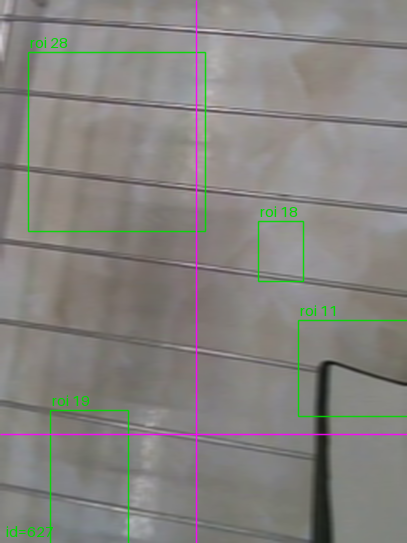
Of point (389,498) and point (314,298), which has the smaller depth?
point (389,498)

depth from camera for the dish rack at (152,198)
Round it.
27 centimeters

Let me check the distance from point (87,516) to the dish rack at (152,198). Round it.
13 centimeters

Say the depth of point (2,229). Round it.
27 centimeters

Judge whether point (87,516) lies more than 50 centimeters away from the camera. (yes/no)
no

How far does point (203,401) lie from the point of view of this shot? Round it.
26 centimeters

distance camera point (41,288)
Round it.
27 centimeters

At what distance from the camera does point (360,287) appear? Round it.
26 centimeters

